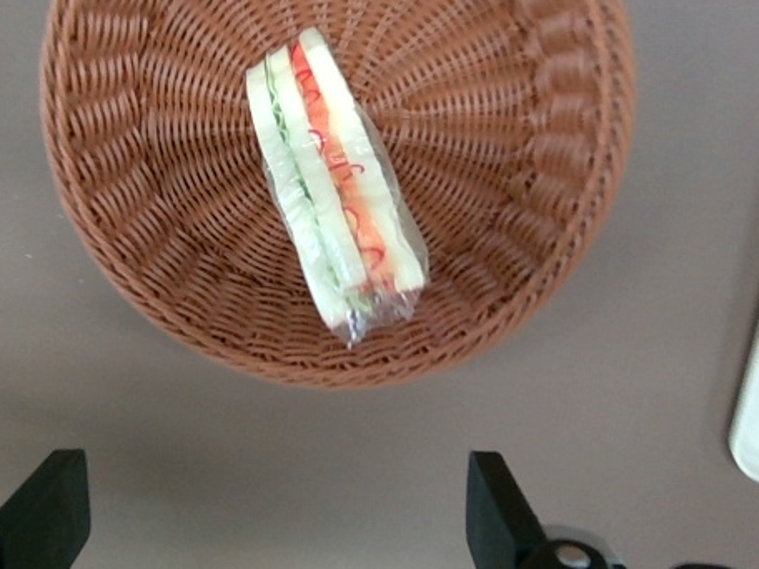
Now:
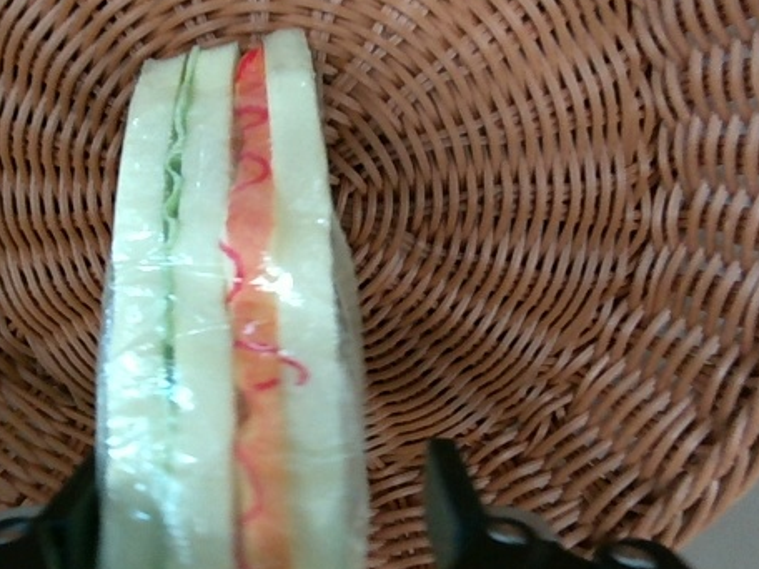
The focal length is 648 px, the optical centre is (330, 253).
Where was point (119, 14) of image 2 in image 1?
[224, 55]
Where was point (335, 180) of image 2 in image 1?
[358, 98]
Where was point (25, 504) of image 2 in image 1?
[258, 335]
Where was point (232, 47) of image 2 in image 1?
[284, 47]
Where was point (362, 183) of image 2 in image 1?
[372, 95]
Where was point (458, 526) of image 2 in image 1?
on the gripper
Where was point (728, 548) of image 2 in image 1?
[676, 235]
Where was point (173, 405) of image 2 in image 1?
[320, 196]
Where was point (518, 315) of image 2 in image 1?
[484, 135]
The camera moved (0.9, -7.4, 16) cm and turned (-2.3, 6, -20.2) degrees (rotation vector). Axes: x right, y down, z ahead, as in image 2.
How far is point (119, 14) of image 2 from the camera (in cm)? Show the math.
In image 1: (224, 55)
Lens distortion: small
With the camera's turn undone = (224, 55) rotated by (2.3, -6, 20.2) degrees = (235, -14)
Disparity in x = 235 - 119 = 116 px
Pixels from centre = 235 - 330 = -95 px
Depth = (focal length * move right - pixels from centre * move ahead) / disparity = (648 * 0.9 - (-95) * 16) / 116 = (583.2 - (-1520)) / 116 = 2103.2 / 116 = 18.1 cm
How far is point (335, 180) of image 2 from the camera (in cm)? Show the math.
In image 1: (358, 98)
Lens distortion: small
With the camera's turn undone = (358, 98) rotated by (2.3, -6, 20.2) degrees = (348, 79)
Disparity in y = 79 - 180 = -101 px
Pixels from centre = 79 - 253 = -174 px
Depth = (focal length * move down - pixels from centre * move ahead) / disparity = (648 * (-7.4) - (-174) * 16) / (-101) = (-4795.2 - (-2784)) / (-101) = -2011.2 / (-101) = 19.9 cm
